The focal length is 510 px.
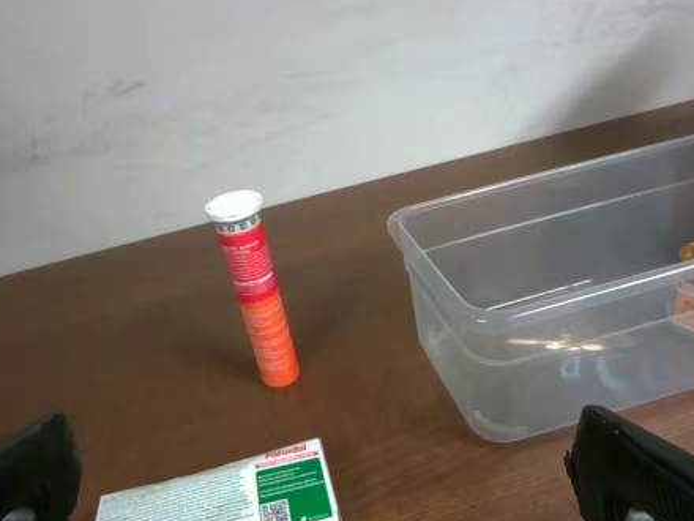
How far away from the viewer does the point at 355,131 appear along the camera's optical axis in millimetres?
628

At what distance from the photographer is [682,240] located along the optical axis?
413mm

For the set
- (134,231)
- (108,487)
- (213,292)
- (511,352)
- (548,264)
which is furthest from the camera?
(134,231)

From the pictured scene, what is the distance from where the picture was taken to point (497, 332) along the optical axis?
23.9cm

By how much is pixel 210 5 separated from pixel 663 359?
51.1 centimetres

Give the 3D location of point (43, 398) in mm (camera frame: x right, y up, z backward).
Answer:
(-235, -107, -387)

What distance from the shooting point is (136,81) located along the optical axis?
0.540 m

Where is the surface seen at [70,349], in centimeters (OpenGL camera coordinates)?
(-24.2, -7.8, -43.8)

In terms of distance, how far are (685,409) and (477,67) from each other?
18.37 inches

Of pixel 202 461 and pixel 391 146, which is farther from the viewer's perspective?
pixel 391 146

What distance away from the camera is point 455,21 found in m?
0.599

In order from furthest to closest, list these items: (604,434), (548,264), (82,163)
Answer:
(82,163) → (548,264) → (604,434)

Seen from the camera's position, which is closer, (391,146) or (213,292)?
(213,292)

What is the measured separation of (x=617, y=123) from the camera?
2.284 feet

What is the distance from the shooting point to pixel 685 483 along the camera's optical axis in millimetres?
68

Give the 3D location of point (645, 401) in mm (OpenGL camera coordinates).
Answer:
(172, -81, -300)

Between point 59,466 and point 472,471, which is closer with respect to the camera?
point 59,466

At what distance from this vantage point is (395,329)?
1.293 ft

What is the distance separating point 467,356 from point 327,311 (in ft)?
0.604

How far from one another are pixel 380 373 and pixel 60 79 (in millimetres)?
450

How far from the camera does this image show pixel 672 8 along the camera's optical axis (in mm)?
663

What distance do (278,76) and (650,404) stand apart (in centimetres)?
47.5

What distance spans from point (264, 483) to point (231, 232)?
135 mm
